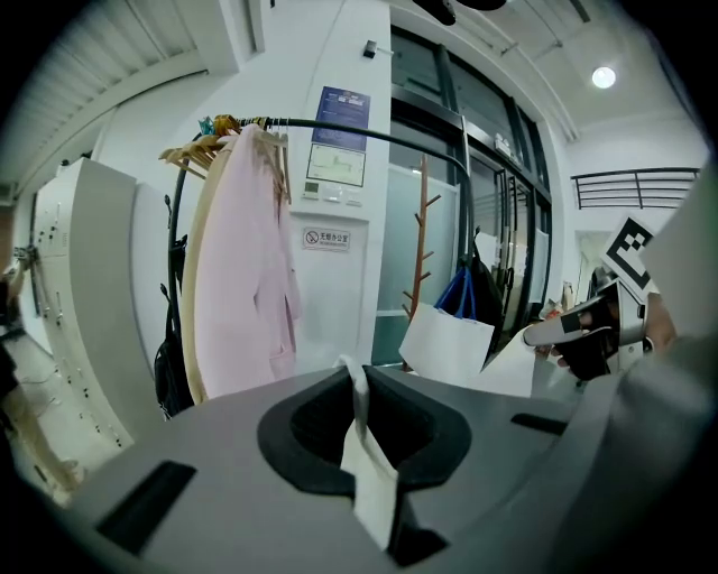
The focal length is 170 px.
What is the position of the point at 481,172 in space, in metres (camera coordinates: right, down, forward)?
(1.410, -1.270, 1.464)

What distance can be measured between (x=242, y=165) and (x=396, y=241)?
49.02 inches

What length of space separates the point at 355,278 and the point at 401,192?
0.887 m

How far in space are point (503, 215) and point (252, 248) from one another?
8.153 feet

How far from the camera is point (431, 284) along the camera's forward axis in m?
1.507

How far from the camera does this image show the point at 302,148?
2.354ft

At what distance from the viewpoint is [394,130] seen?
3.950 ft

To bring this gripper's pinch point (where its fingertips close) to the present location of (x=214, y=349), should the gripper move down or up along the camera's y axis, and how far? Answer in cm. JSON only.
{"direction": "down", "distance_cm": 4.3}

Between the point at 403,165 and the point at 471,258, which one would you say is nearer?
the point at 471,258

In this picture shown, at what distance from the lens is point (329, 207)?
80.7 cm

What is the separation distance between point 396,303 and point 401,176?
1.078 m

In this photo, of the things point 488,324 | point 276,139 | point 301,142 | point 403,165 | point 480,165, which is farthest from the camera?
point 480,165

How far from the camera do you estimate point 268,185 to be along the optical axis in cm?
33.3

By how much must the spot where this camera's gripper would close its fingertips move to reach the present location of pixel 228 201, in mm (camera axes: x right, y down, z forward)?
(-199, -176, 92)

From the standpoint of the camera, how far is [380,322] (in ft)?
4.674

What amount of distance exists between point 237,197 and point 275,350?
1.163 ft

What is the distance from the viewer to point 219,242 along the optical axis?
0.201m

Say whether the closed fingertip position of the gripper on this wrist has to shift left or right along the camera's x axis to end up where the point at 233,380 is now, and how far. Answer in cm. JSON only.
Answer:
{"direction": "left", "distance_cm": 20.2}

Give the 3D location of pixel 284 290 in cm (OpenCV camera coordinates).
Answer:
(-25.1, 2.5, 55.7)

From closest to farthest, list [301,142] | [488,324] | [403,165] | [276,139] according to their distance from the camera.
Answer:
[276,139] → [488,324] → [301,142] → [403,165]

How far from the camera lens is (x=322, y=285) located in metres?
0.897

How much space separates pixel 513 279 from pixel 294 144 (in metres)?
2.593

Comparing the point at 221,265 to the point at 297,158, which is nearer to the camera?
the point at 221,265

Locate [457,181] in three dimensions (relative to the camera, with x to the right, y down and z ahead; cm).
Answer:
(99.8, -103.2, 140.7)

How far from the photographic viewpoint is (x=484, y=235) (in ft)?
5.087

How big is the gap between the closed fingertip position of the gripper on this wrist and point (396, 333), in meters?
1.481

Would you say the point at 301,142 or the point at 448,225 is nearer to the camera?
the point at 301,142
